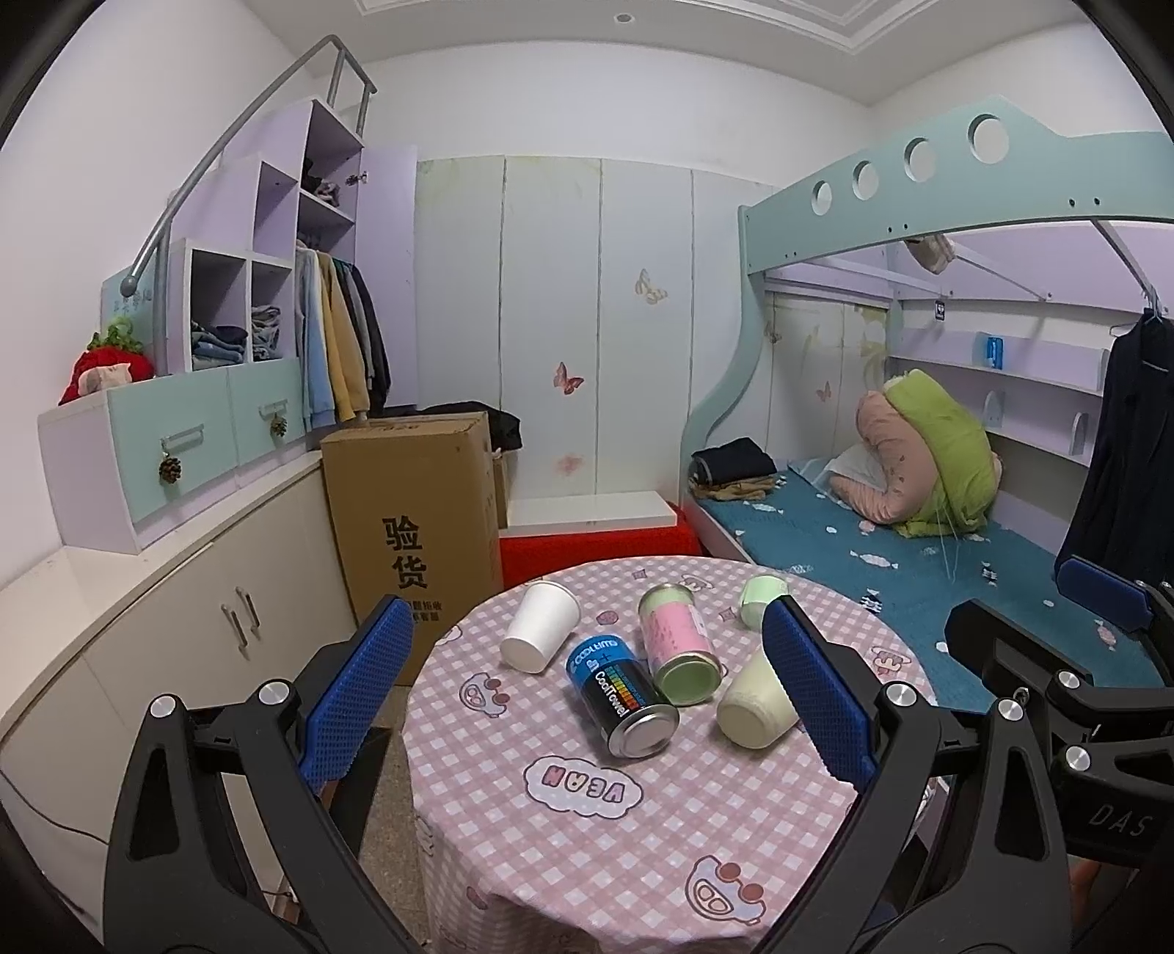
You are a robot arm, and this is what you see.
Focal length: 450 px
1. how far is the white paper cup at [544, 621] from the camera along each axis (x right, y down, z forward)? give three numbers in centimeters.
(-4.6, 15.7, 45.3)
